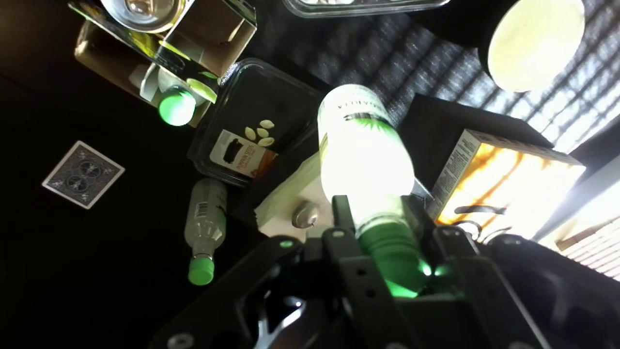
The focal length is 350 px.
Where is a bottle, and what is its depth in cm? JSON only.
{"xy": [205, 224], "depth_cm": 43.7}
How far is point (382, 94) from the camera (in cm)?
48.6
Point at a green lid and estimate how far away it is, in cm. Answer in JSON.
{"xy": [388, 244], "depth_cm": 13.0}
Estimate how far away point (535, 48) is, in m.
0.414
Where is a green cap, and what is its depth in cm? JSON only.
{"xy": [201, 264], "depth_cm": 38.5}
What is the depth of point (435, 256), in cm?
12.7
